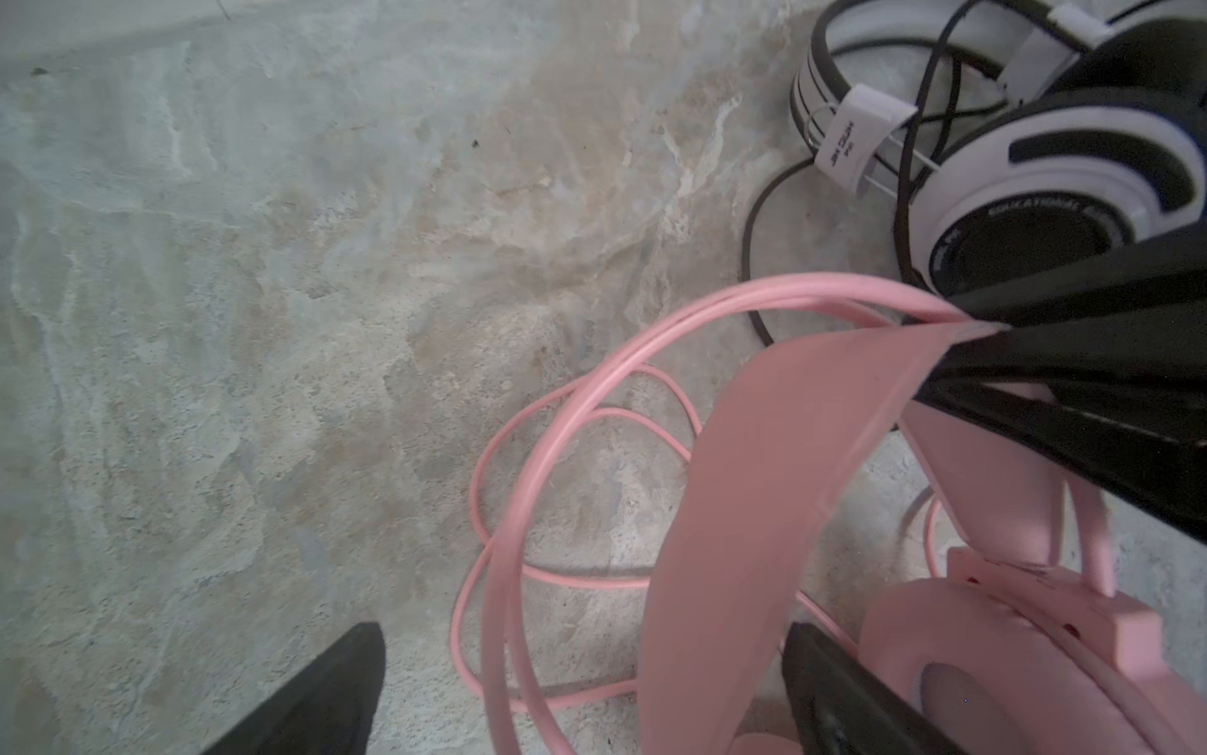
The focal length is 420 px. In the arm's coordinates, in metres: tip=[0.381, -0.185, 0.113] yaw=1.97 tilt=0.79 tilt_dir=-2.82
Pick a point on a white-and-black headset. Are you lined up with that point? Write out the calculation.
White-and-black headset: at (1079, 174)
Going straight down, the gripper lands at: (562, 598)
Gap right in the image ≈ 0.206 m
Gap up in the image ≈ 0.154 m
Image right, in the arm's axes = (cos(yaw), sin(yaw)) = (cos(1.97), sin(1.97)) = (-0.389, 0.921)
Image up, in the arm's axes = (-sin(yaw), cos(yaw)) = (-0.921, -0.389)
Move = gap right * image right + gap up * image up = 0.206 * (-0.389, 0.921) + 0.154 * (-0.921, -0.389) = (-0.222, 0.130) m
Target = tip + move = (0.381, -0.185) + (-0.222, 0.130) = (0.159, -0.055) m
Length of the move = sqrt((-0.222)^2 + 0.130^2) = 0.257 m
Lined up (within 0.02 m)? 0.257 >= 0.02, so no
